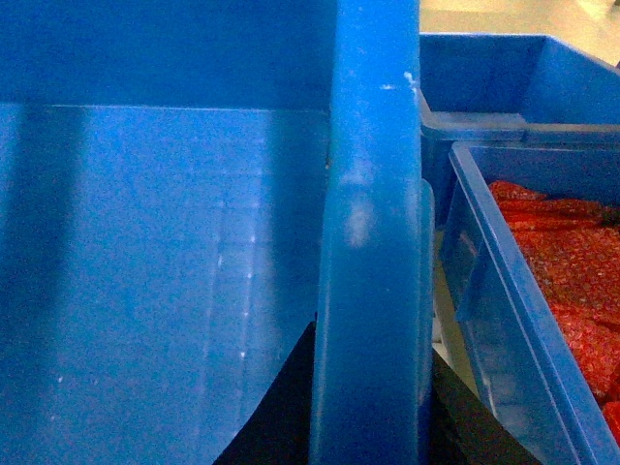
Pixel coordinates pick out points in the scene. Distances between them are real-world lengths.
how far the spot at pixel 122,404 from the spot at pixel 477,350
About 11.6 inches

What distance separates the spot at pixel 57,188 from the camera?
About 9.7 inches

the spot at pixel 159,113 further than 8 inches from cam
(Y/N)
Y

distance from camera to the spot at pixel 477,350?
About 14.2 inches

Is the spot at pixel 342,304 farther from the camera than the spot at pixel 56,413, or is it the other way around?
The spot at pixel 56,413

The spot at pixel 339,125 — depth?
About 2.9 inches

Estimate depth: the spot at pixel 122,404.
About 8.5 inches

